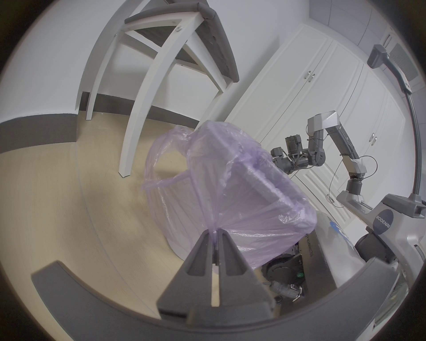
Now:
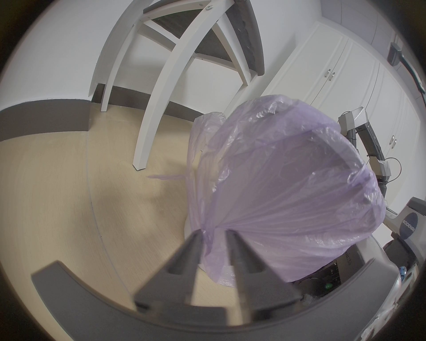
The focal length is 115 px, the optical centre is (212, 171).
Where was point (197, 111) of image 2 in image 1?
[178, 113]
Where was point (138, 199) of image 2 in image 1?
[126, 203]
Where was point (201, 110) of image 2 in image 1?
[182, 112]
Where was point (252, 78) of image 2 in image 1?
[227, 85]
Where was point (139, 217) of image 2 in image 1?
[127, 218]
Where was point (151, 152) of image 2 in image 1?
[134, 159]
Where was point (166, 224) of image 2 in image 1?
[150, 222]
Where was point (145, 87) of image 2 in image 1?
[128, 93]
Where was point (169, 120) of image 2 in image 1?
[152, 124]
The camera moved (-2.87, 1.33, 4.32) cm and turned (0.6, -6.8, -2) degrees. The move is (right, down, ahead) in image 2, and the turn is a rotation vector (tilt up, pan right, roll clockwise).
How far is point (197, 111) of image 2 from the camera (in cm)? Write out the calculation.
In image 1: (178, 113)
Lens distortion: too large to triangulate
Depth by eye ≈ 83.9 cm
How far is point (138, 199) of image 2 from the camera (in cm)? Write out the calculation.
In image 1: (126, 203)
Lens distortion: too large to triangulate
Depth by eye ≈ 20.0 cm
